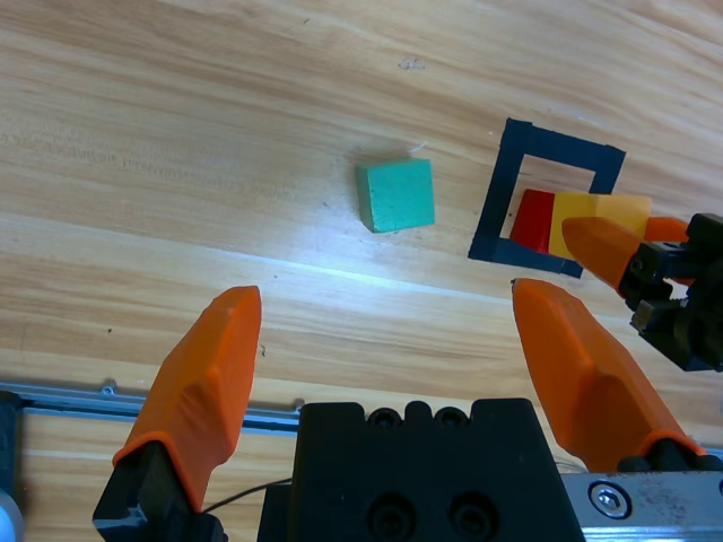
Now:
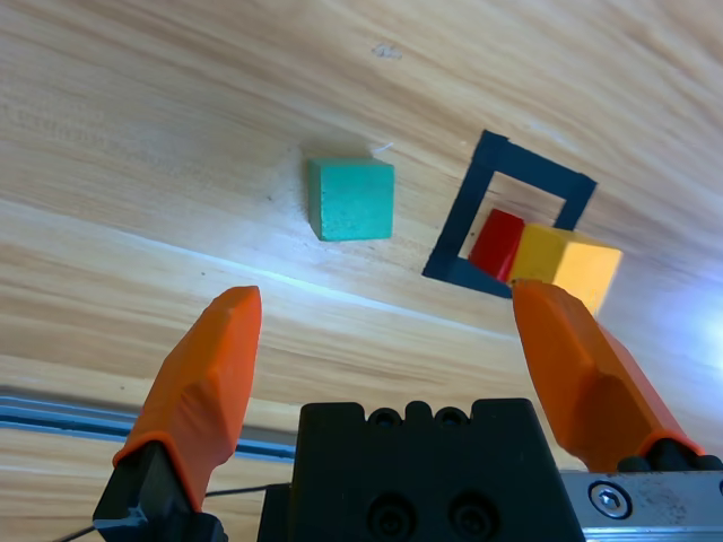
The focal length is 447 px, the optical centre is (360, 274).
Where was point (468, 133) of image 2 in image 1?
[494, 124]
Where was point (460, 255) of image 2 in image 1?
[501, 236]
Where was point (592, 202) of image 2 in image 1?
[623, 171]
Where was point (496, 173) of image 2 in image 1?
[525, 156]
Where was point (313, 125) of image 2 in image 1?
[355, 137]
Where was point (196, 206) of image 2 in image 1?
[264, 218]
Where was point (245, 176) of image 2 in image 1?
[303, 188]
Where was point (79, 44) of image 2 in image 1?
[163, 99]
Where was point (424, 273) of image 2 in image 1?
[469, 256]
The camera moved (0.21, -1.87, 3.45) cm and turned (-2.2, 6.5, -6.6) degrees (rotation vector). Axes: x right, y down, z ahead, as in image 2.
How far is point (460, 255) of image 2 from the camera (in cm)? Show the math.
Same point in image 1: (501, 236)
Lens distortion: small
Corrected for the turn = (501, 236) rotated by (2.2, -6.5, 6.6) degrees = (452, 233)
Shift in y = 233 − 255 = -22 px
Pixels from centre = 233 − 274 = -41 px
Depth = (focal length × move down − pixels from centre × move ahead) / shift = (447 × (-1.87) − (-41) × 3.45) / (-22) = (-835.89 − (-141.45)) / (-22) = -694.44 / (-22) = 31.6 cm
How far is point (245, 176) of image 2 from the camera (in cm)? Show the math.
Same point in image 1: (303, 188)
Lens distortion: small
Corrected for the turn = (303, 188) rotated by (2.2, -6.5, 6.6) degrees = (262, 159)
Shift in x = 262 − 245 = 17 px
Pixels from centre = 262 − 360 = -98 px
Depth = (focal length × move right − pixels from centre × move ahead) / shift = (447 × 0.21 − (-98) × 3.45) / 17 = (93.87 − (-338.1)) / 17 = 431.97 / 17 = 25.4 cm
